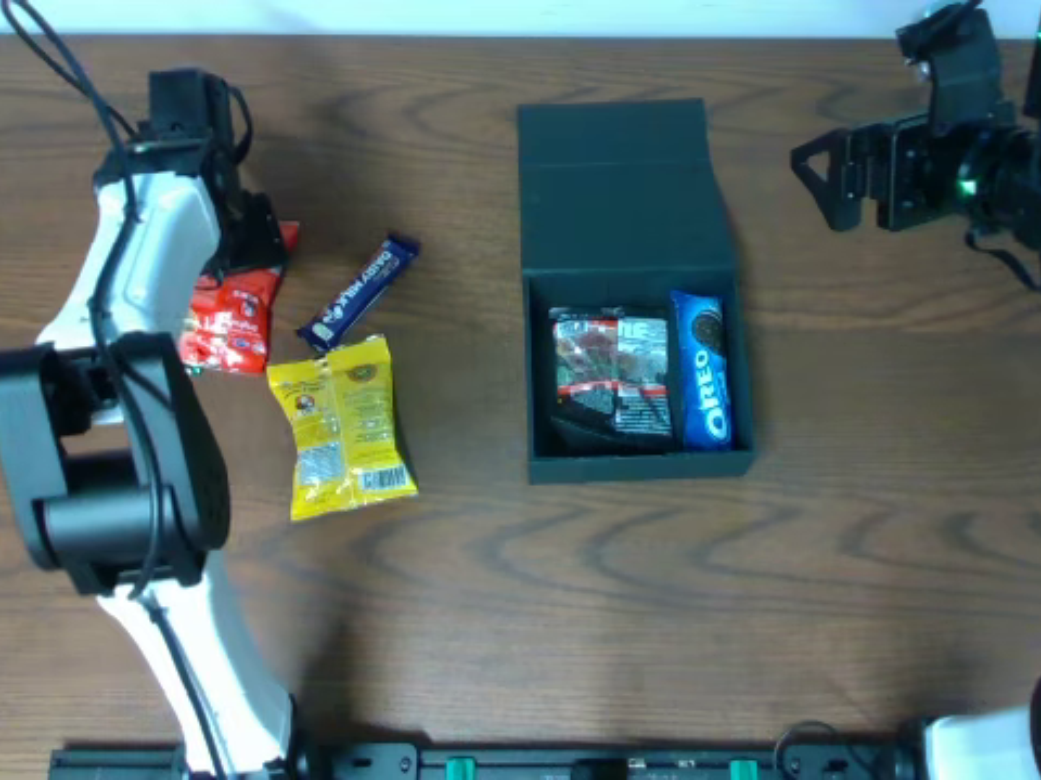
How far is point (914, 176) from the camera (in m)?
0.619
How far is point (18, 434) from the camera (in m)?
0.496
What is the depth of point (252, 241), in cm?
84.9
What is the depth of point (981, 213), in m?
0.593
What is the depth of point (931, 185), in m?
0.614
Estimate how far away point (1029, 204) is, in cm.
50.6
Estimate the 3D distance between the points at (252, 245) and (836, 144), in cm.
49.7
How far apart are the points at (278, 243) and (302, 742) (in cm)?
42.3
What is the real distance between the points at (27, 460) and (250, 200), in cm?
40.4
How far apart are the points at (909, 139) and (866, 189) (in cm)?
4.1
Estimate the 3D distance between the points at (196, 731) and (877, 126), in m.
0.574
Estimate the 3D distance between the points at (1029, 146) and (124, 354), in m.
0.504
